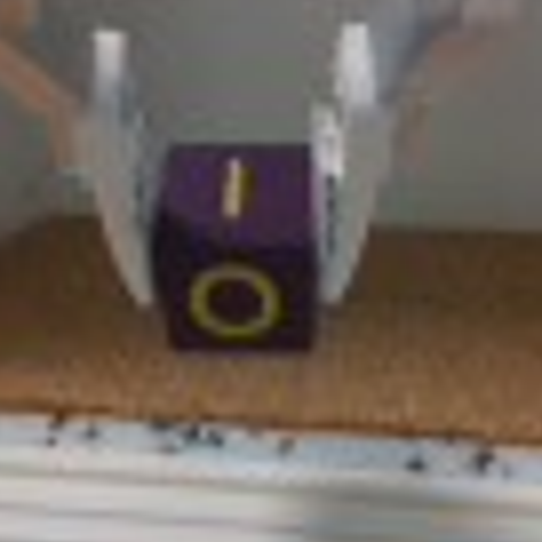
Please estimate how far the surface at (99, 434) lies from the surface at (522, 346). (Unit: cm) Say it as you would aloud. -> sixteen centimetres
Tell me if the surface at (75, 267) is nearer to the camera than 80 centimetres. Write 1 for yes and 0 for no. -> 1
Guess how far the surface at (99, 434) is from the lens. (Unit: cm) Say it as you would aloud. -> twenty-six centimetres
